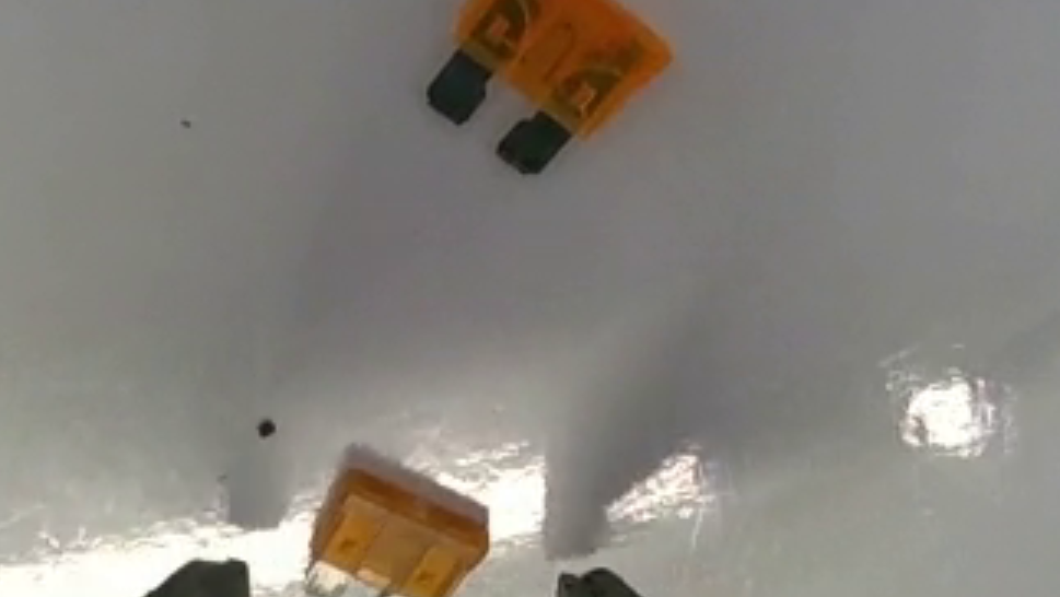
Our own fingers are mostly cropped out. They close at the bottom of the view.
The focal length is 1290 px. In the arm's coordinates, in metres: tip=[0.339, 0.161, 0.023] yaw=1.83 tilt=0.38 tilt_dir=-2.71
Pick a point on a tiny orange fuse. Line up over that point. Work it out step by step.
Tiny orange fuse: pixel (395, 529)
Spot straight below the gripper: (380, 555)
Gap right in the picture ≈ 0.002 m
Gap up in the picture ≈ 0.004 m
Picture right, in the arm's axes = (cos(yaw), sin(yaw)) = (cos(1.83), sin(1.83)) = (-0.256, 0.967)
Picture up, in the arm's axes = (-sin(yaw), cos(yaw)) = (-0.967, -0.256)
Move = gap right * picture right + gap up * picture up = 0.002 * (-0.256, 0.967) + 0.004 * (-0.967, -0.256) = (-0.004, 0.001) m
New position = tip + move = (0.339, 0.161) + (-0.004, 0.001) = (0.335, 0.162) m
Length of the move = sqrt((-0.004)^2 + 0.001^2) = 0.004 m
Lined up before moving (within 0.02 m)? 0.004 < 0.02, so yes
